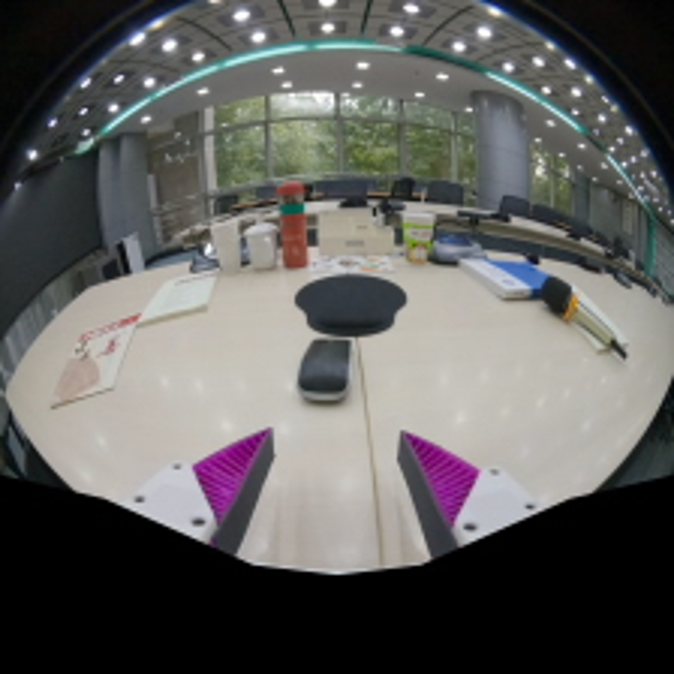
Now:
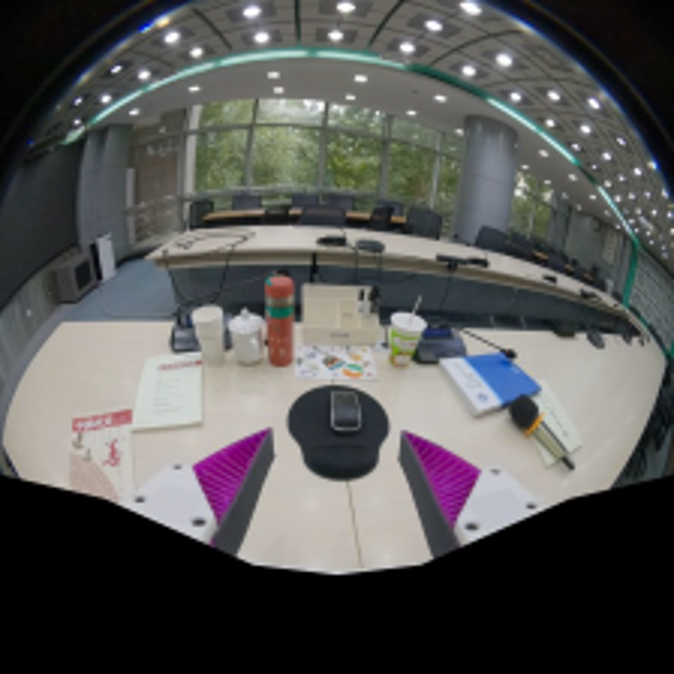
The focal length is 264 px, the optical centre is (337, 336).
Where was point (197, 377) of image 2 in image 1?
[210, 281]
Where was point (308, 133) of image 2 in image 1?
[324, 127]
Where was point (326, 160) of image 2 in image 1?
[346, 153]
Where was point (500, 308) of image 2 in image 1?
hidden
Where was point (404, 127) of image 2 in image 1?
[418, 113]
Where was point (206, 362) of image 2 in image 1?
[222, 274]
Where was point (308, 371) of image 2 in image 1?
[322, 268]
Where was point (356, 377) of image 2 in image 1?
[371, 270]
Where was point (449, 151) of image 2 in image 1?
[463, 131]
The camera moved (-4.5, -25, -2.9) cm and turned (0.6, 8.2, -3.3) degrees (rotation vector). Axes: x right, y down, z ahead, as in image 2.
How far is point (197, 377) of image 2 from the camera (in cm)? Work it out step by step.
Match in image 1: (210, 281)
Lens distortion: too large to triangulate
Estimated depth ≈ 57.2 cm
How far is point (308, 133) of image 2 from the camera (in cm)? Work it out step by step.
Match in image 1: (324, 127)
Lens distortion: too large to triangulate
Estimated depth ≈ 386.3 cm
